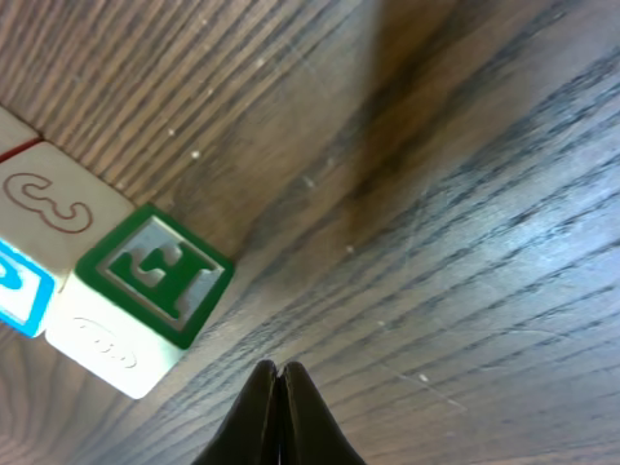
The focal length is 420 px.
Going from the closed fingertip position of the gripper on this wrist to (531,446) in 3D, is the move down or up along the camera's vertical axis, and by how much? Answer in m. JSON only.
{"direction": "down", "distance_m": 0.025}

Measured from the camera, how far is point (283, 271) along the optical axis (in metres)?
0.11

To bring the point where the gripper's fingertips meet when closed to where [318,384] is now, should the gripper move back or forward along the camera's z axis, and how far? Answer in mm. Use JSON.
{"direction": "forward", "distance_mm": 34}

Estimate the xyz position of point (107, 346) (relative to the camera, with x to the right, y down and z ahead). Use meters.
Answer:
(-0.048, 0.027, 0.096)

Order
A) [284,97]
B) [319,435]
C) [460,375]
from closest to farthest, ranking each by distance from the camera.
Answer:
[319,435], [284,97], [460,375]

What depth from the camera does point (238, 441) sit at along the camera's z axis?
0.06 meters

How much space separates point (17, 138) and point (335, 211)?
0.08 meters

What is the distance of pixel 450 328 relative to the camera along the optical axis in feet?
0.34

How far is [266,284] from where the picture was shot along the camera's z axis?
111mm

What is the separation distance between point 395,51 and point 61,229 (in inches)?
3.16

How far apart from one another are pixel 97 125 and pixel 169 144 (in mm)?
19

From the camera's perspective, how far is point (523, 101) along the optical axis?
2.89 inches

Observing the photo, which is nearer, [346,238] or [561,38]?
[561,38]

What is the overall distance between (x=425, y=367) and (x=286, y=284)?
0.141ft

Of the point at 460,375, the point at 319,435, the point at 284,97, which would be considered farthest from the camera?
the point at 460,375

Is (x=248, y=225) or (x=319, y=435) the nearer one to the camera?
(x=319, y=435)

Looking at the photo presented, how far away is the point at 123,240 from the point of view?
9.7 centimetres

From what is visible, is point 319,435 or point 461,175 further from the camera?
point 461,175

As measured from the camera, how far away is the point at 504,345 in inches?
4.06

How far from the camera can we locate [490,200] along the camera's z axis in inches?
3.32

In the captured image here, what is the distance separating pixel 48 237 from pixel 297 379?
0.06 metres

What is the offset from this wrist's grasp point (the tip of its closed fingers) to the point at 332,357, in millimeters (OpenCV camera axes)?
(14, 1, 26)

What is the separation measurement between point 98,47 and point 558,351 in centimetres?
12.3

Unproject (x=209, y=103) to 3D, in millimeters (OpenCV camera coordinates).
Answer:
(-21, -27, 87)

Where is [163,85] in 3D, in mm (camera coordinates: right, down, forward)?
(-31, -31, 87)

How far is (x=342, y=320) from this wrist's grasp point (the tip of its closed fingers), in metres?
0.03

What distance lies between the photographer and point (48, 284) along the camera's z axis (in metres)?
0.09
